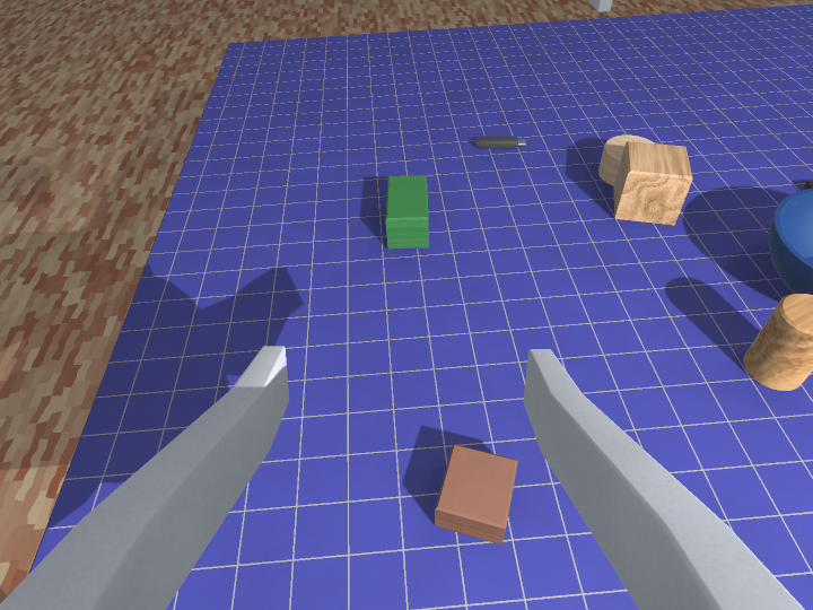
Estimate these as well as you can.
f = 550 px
> In order to align with pixel (322, 250), should the arm translate left or right?
left
> Is the pointing axis of your fingers within 0.038 m of the plug at pixel (498, 142)? Yes or no?
No.
> how much to nudge the hand left or right for the cylinder at pixel (784, 345)
Answer in m.
0.195 right
> is the block at pixel (652, 183) left of the jaws
Yes or no?
No.
> I need to center on the block at pixel (475, 494). Shift left or right?
right
